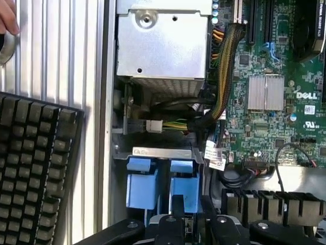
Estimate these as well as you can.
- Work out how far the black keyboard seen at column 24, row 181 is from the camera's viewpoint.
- about 32.3 cm
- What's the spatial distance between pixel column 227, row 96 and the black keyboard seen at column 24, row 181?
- about 29.0 cm
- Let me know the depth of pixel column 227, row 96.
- about 23.3 cm
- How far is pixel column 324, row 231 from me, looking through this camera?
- about 24.4 cm
